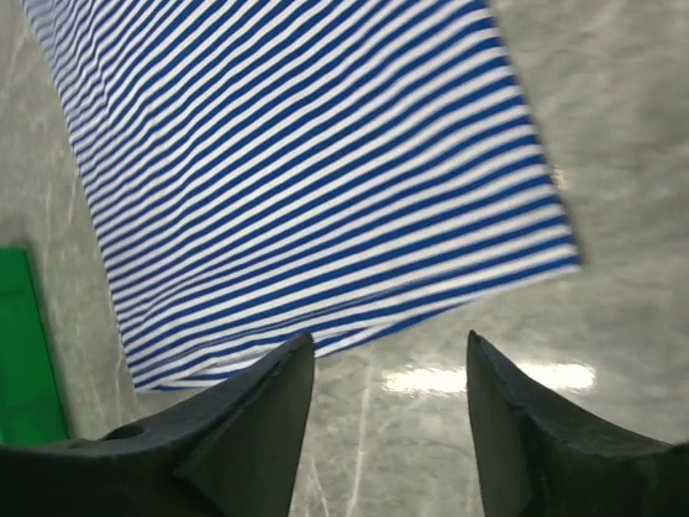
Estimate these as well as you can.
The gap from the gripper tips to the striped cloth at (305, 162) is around 7 inches.
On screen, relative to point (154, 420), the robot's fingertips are higher.
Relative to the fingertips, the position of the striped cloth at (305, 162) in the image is higher.
